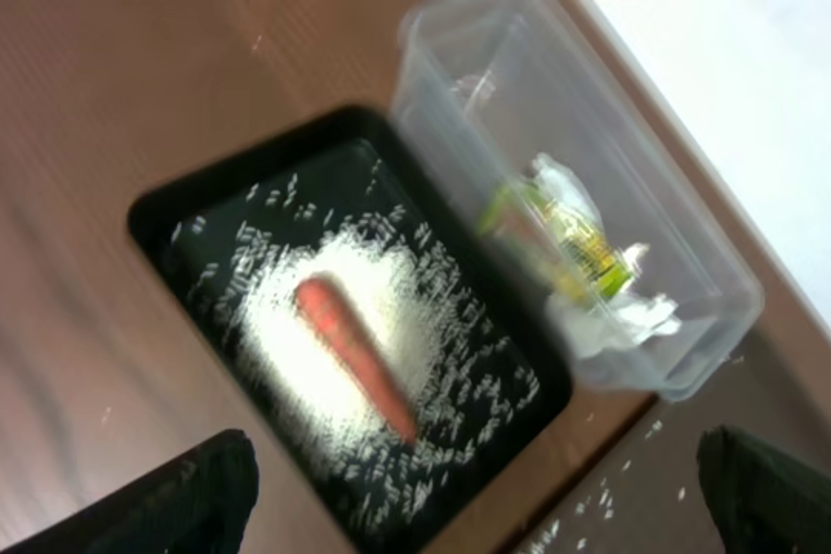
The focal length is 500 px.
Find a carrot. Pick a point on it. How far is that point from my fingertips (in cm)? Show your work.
Where the fingertips would meet: pixel (469, 454), depth ≈ 9.5 cm
Carrot: pixel (328, 314), depth ≈ 32.6 cm
Ahead = object depth − fingertip depth = 32.6 − 9.5 = 23.1 cm
Right of the fingertips ≈ -9.4 cm
Down from the fingertips ≈ -1.0 cm
Distance = √(ahead² + right² + down²) = √(23.1² + (-9.4)² + (-1.0)²) = 25.0 cm
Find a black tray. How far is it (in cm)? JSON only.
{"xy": [345, 154], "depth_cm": 39.1}
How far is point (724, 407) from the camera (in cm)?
46.0
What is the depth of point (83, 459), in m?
0.28
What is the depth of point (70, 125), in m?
0.33
